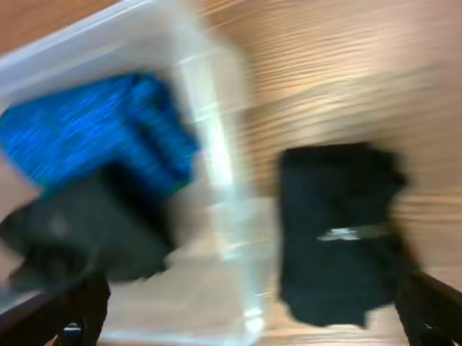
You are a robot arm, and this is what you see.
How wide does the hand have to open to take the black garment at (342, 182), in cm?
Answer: approx. 10.8cm
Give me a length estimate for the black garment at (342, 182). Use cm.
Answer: approx. 18.7cm
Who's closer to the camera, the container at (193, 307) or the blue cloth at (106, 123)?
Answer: the blue cloth
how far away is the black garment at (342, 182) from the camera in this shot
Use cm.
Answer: approx. 27.9cm
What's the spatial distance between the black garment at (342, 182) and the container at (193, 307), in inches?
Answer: approx. 11.1in
